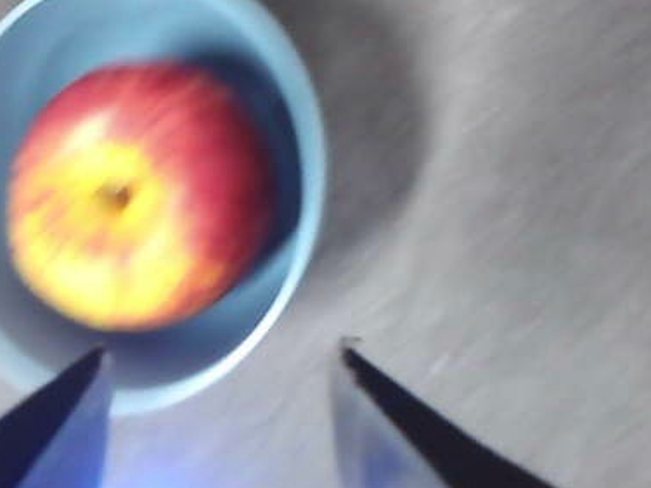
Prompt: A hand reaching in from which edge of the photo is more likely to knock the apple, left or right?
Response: left

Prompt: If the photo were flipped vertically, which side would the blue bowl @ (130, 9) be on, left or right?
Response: left

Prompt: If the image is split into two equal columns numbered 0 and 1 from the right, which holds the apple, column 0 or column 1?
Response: column 1

